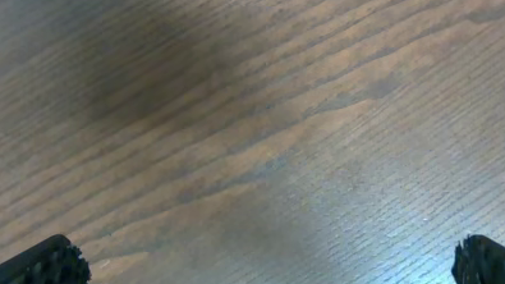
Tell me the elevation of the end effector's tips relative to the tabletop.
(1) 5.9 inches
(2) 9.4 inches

(1) 5.9 inches

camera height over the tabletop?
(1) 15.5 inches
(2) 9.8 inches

(2) 9.8 inches

